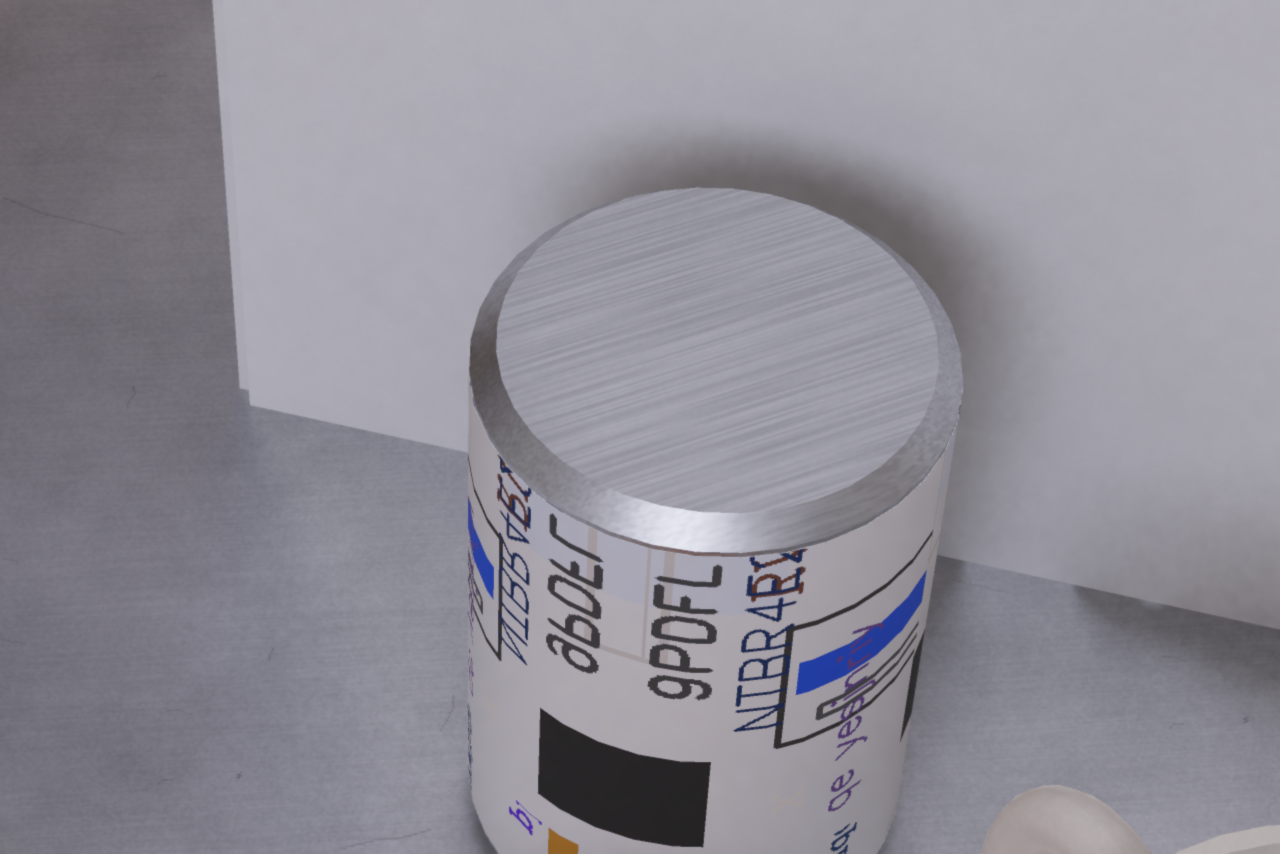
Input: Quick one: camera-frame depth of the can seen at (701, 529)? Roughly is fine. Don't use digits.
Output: Fifty centimetres.
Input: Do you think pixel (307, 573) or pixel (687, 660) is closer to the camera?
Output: Pixel (687, 660).
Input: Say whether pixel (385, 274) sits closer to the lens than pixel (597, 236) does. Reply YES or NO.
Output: NO.
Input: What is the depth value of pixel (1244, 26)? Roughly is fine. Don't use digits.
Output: Fifty-three centimetres.
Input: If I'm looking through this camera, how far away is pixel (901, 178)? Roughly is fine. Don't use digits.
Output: Fifty-eight centimetres.
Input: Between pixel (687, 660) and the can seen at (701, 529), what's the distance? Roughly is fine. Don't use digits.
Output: Three centimetres.
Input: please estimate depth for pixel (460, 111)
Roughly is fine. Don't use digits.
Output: Fifty-nine centimetres.
